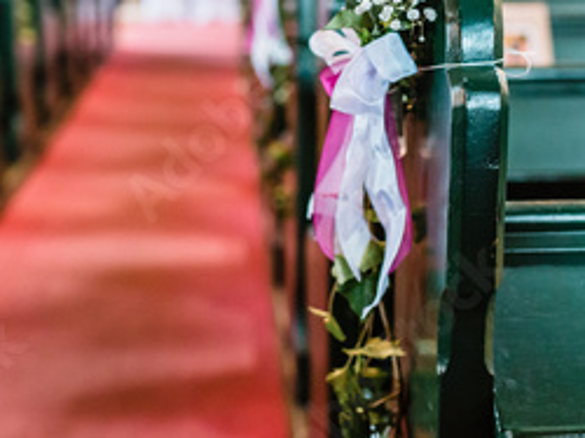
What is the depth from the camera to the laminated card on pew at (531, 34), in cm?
273.8
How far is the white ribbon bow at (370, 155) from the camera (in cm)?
133.8
